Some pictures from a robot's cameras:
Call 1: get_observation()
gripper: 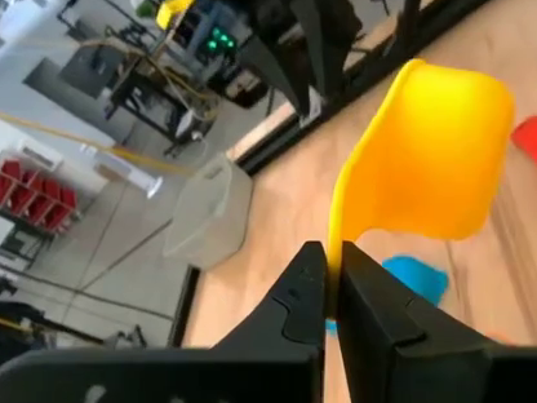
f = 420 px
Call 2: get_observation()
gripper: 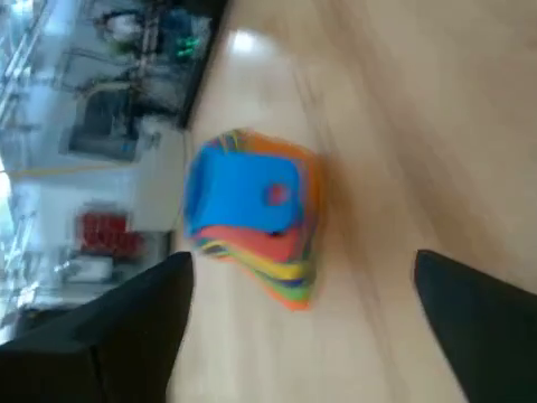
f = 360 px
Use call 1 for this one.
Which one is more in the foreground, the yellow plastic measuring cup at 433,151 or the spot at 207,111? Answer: yellow plastic measuring cup at 433,151
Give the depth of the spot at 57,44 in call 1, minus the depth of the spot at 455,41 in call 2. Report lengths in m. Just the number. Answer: 4.82
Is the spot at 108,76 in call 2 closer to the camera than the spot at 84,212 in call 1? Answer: yes
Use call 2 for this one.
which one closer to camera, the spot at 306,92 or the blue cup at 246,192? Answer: blue cup at 246,192
